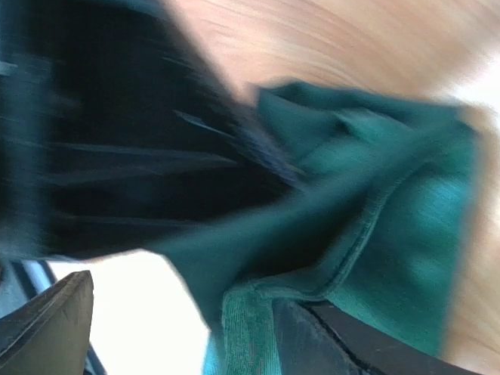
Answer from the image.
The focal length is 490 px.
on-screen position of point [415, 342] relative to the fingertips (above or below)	below
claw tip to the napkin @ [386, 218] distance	6.5 centimetres
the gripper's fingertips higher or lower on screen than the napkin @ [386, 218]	lower
